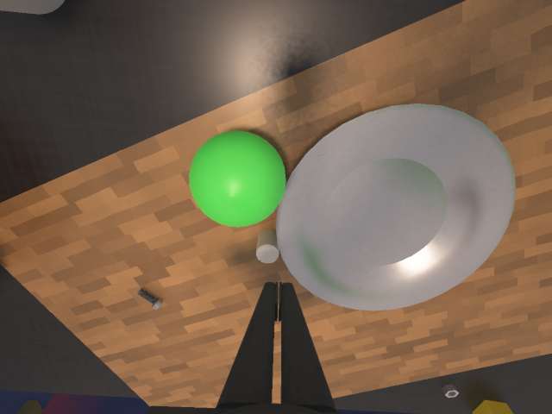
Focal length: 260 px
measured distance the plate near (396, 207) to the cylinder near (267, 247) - 9.8 centimeters.
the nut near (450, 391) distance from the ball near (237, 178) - 33.7 centimeters.
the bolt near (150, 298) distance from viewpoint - 23.0 centimeters.
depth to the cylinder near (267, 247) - 18.4 centimeters.
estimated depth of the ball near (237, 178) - 12.9 centimeters.
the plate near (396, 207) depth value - 19.1 centimeters.
